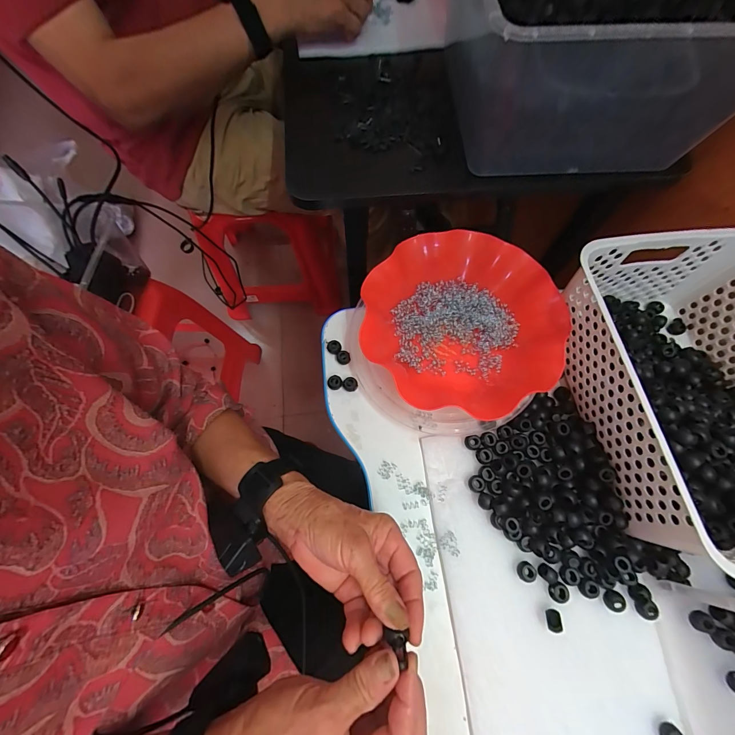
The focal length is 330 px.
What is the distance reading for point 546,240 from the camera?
22.36 inches

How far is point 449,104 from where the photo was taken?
0.42 m

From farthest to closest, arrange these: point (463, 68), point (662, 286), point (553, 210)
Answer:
point (553, 210) → point (662, 286) → point (463, 68)

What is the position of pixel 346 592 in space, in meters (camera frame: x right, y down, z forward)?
(-0.018, 0.192, 0.278)

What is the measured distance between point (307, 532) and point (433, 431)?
0.580 feet

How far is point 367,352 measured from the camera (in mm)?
344

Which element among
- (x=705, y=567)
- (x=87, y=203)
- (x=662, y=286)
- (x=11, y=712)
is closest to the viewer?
(x=11, y=712)

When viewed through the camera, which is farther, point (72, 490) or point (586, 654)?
point (586, 654)

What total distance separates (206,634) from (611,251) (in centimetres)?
56.4

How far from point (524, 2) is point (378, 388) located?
0.49 meters

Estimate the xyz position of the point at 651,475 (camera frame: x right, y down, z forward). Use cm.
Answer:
(24.7, 9.4, 28.3)

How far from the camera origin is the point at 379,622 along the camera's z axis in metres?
0.24

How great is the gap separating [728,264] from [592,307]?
0.19m

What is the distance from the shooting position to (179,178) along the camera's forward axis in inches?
24.37

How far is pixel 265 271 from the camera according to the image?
1338 millimetres

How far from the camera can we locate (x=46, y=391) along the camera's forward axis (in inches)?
7.53

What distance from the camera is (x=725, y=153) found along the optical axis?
406 millimetres

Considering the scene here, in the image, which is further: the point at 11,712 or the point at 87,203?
the point at 87,203

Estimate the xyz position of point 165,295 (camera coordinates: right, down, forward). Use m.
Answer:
(-0.448, -0.160, 0.724)

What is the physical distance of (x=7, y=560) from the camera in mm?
160

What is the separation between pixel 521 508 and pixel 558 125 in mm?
394

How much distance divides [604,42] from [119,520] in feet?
1.64
